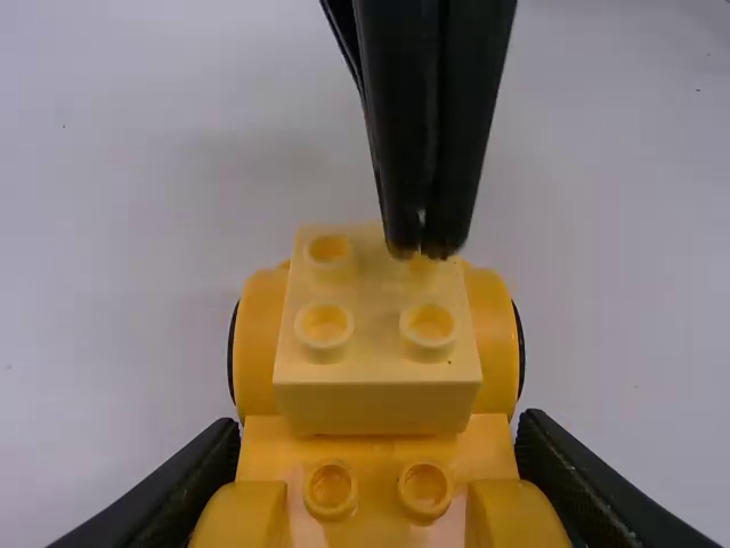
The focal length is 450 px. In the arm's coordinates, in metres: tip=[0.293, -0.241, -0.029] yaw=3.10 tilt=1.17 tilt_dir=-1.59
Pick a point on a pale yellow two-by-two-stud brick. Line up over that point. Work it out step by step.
Pale yellow two-by-two-stud brick: at (376, 370)
Going straight down, the gripper lands at: (377, 440)
Gap right in the image ≈ 0.001 m
Gap up in the image ≈ 0.000 m
Image right, in the arm's axes = (cos(yaw), sin(yaw)) = (cos(3.10), sin(3.10)) = (-0.999, 0.042)
Image up, in the arm's axes = (-sin(yaw), cos(yaw)) = (-0.042, -0.999)
Move = gap right · image right + gap up · image up = 0.001 · (-0.999, 0.042) + 0.000 · (-0.042, -0.999) = (-0.001, 0.000) m
Target = tip + move = (0.293, -0.241) + (-0.001, 0.000) = (0.292, -0.241) m
Distance to move = √((-0.001)² + 0.000²) = 0.001 m
Lined up to begin with (within 0.02 m)? 0.001 < 0.02, so yes
